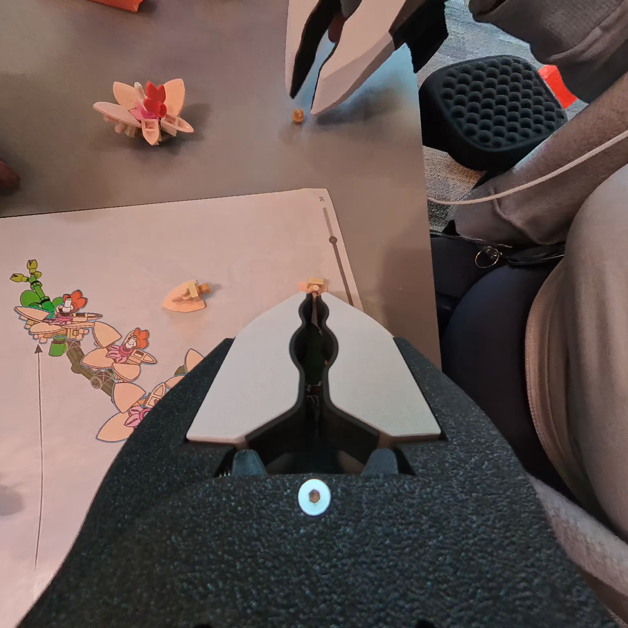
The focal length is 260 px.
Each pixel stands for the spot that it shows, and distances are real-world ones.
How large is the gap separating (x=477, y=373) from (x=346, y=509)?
22.7 cm

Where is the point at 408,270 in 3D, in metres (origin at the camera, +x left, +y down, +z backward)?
(-0.060, -0.028, -0.168)

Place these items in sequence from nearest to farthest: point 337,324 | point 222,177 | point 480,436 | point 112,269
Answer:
point 480,436 → point 337,324 → point 112,269 → point 222,177

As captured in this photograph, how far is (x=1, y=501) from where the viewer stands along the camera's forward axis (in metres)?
0.105

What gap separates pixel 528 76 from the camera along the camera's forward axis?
0.306 m

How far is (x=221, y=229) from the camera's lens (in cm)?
15.2

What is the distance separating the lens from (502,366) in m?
0.218

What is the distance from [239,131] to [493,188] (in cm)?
26.3

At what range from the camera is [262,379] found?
0.079 meters

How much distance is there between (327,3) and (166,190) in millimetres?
138

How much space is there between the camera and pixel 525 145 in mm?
278

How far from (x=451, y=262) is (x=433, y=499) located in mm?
307

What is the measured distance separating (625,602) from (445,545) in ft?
0.570

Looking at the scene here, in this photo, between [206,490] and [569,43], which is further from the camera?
[569,43]

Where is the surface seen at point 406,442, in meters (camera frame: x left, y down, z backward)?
(-0.022, 0.031, -0.063)

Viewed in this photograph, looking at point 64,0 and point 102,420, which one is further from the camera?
point 64,0

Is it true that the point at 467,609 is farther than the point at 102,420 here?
No

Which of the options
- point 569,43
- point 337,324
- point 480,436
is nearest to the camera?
point 480,436

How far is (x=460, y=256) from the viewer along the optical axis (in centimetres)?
31.3

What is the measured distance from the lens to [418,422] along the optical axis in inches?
2.62

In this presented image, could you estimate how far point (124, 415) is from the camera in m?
0.121

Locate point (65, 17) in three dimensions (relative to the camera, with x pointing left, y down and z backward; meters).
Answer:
(0.155, -0.185, -0.165)

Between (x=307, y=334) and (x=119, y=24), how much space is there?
23.5 centimetres
